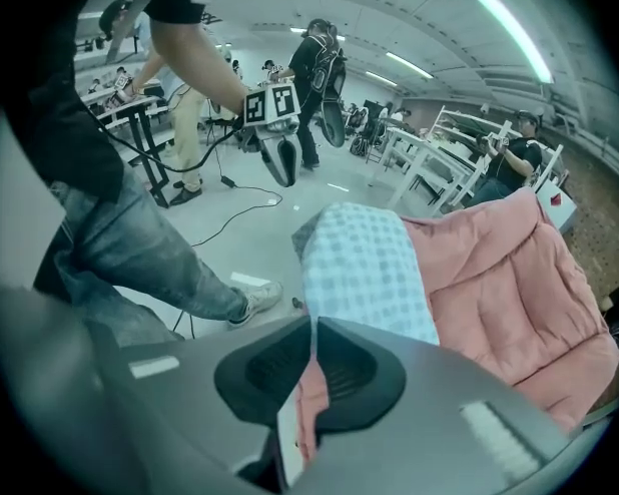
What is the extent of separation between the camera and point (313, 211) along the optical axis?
120.4cm

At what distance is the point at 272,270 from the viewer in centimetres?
80.6

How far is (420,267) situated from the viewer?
0.915 ft

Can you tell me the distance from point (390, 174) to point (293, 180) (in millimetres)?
2944

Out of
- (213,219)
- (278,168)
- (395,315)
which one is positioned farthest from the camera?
(213,219)

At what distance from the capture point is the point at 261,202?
3.712 feet

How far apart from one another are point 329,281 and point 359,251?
6.3 cm

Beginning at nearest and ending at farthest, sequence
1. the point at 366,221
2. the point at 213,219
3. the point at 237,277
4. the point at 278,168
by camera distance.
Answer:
the point at 366,221 → the point at 278,168 → the point at 237,277 → the point at 213,219

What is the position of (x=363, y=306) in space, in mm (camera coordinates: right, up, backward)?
(63, -70, -167)

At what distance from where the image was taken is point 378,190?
5.979 ft

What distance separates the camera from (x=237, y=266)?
0.78 m

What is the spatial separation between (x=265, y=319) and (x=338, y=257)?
1.957 ft

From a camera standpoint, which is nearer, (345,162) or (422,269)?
(422,269)

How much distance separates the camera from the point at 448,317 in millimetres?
306

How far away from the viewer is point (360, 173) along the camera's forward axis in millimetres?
2076

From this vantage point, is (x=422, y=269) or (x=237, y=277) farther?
(x=237, y=277)

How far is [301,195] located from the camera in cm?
131.4

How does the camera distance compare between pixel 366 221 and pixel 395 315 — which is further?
pixel 366 221

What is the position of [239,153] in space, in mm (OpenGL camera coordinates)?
(-910, 1200, -1662)

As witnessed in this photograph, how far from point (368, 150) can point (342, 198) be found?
219.9cm

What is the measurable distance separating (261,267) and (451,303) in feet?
2.69

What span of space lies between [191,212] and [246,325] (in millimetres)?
881

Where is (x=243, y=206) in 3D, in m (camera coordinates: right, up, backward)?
(-0.495, 0.302, -1.065)
